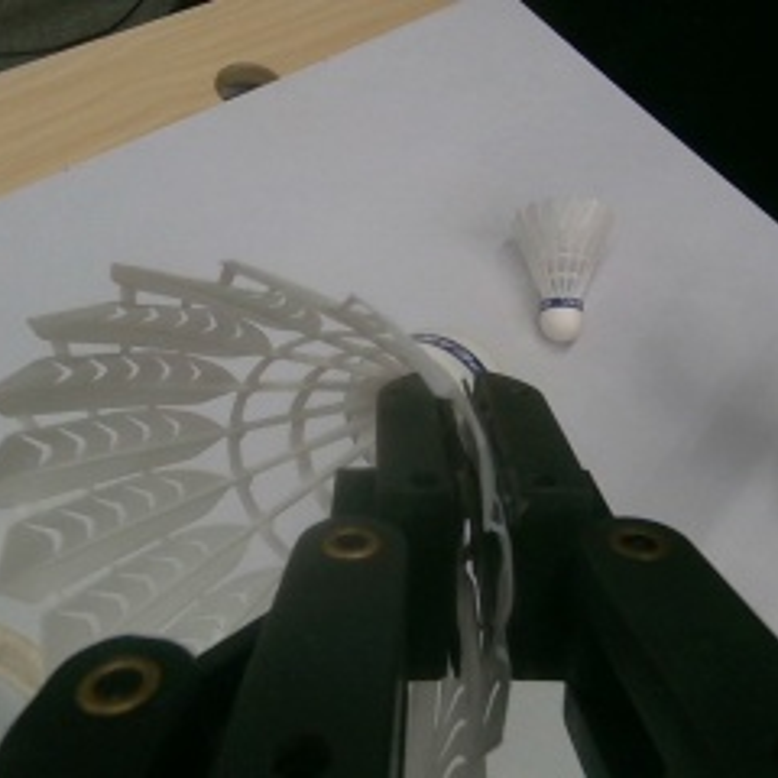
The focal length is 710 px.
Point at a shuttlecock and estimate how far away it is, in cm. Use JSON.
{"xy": [565, 225], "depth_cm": 41.4}
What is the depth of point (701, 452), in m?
0.424
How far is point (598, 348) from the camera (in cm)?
43.9
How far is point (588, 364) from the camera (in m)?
0.432
